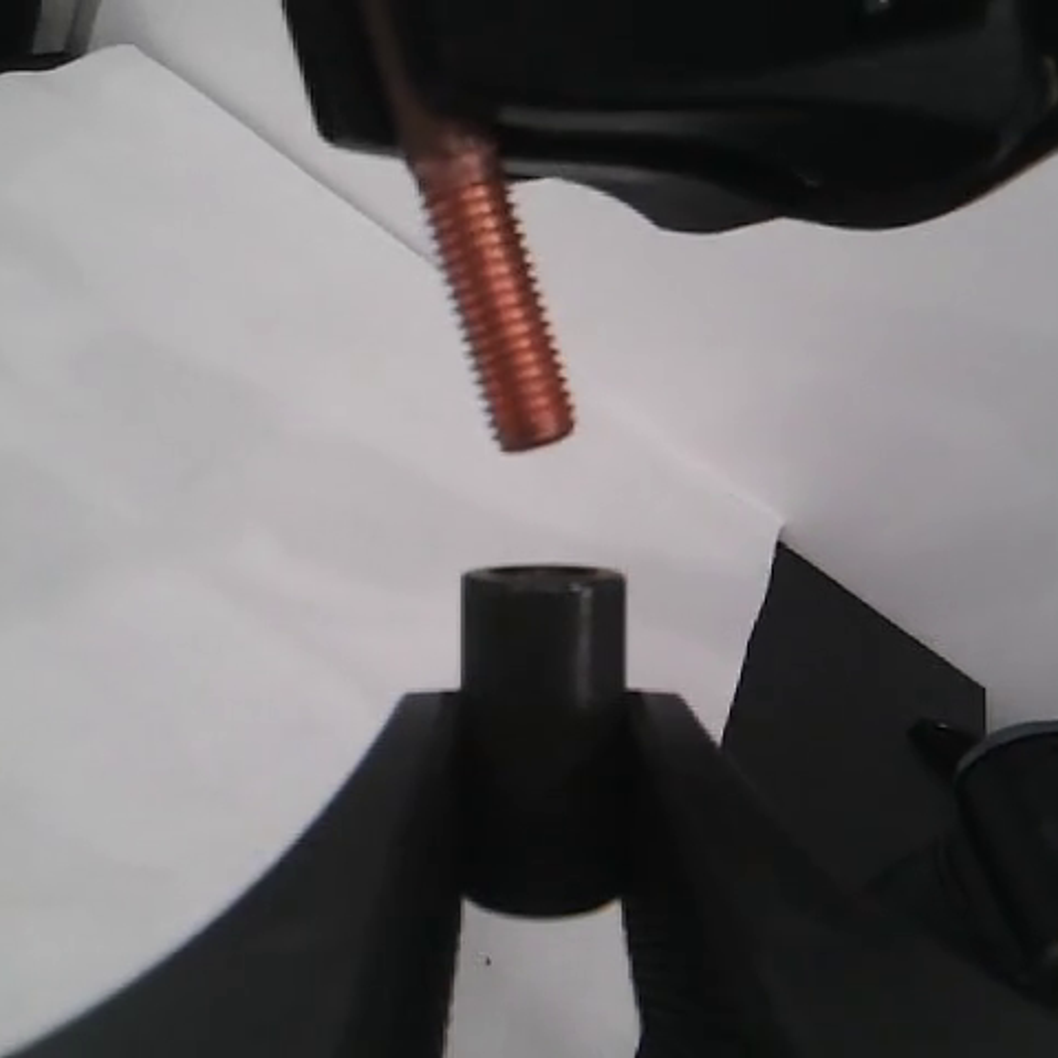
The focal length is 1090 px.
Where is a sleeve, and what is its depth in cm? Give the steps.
Location: (541, 629)
Endpoints: (534, 916), (546, 568)
Span in pixels = sqrt((546 - 534)**2 + (916 - 568)**2) = 348 px
True span ~ 3.4 cm
Distance from the camera = focal length * true span / span in pixels = 1090 * 3.4 / 348 = 10.6 cm
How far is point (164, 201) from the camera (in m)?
0.66
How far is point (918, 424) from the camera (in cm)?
68.4
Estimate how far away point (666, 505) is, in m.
0.71
